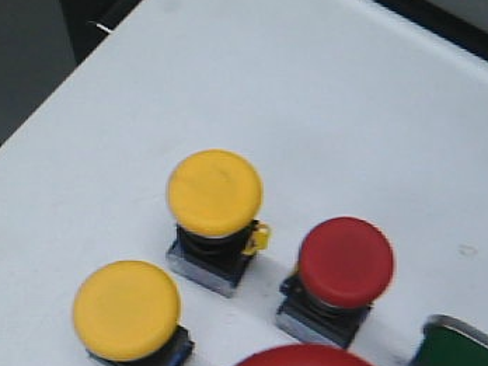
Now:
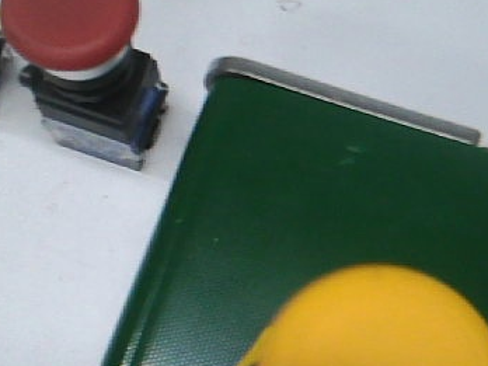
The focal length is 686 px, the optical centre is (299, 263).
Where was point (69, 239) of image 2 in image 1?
out of view
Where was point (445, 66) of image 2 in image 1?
out of view
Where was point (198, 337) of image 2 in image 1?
out of view
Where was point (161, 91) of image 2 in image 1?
[367, 307]
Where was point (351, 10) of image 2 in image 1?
out of view
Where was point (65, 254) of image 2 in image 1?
out of view
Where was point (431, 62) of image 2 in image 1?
out of view
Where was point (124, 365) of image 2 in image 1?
out of view
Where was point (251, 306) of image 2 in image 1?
out of view
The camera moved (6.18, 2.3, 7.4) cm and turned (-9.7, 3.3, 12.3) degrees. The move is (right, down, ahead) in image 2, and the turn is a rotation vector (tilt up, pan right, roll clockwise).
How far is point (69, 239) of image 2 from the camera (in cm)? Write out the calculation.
In image 1: out of view, so can't triangulate
Depth by eye ≈ 25.2 cm
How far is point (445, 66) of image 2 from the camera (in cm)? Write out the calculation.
In image 1: out of view, so can't triangulate
Depth by eye ≈ 28.3 cm
